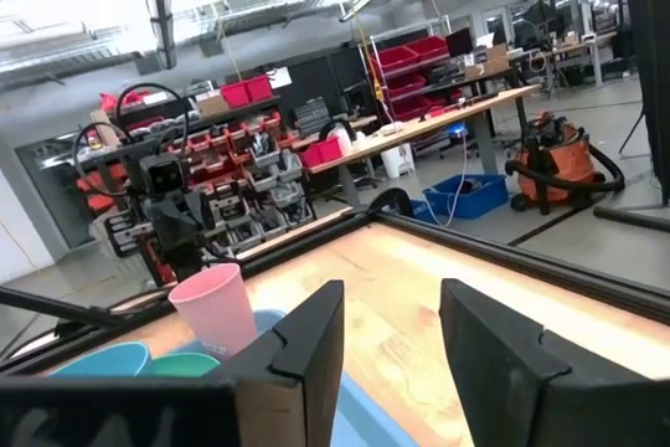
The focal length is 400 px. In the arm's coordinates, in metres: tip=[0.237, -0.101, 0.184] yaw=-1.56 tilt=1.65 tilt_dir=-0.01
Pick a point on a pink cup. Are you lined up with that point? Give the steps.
Pink cup: pixel (207, 297)
Where the gripper would land if it went straight down: below the picture
Offset right in the picture ~ -0.199 m
Offset up in the picture ~ 0.289 m
Picture right, in the arm's axes = (cos(yaw), sin(yaw)) = (cos(-1.56), sin(-1.56)) = (0.011, -1.000)
Picture up, in the arm's axes = (-sin(yaw), cos(yaw)) = (1.000, 0.011)
Move = offset right * picture right + offset up * picture up = -0.199 * (0.011, -1.000) + 0.289 * (1.000, 0.011) = (0.287, 0.202) m
New position = tip + move = (0.237, -0.101) + (0.287, 0.202) = (0.524, 0.101) m
Length of the move = sqrt(0.287**2 + 0.202**2) = 0.351 m
Lined up (within 0.02 m)? 0.351 >= 0.02, so no
